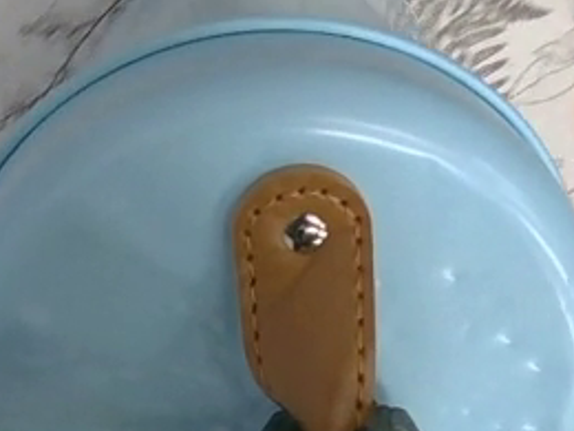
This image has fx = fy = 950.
closest between the point at (118, 16) and the point at (199, 169)	point at (199, 169)
lens-to-point at (477, 303) distance (meters)	0.13
depth of the point at (113, 155) (meters)	0.13
range to the point at (292, 306) (meters)	0.13
the point at (217, 89) camera depth (meters)	0.12
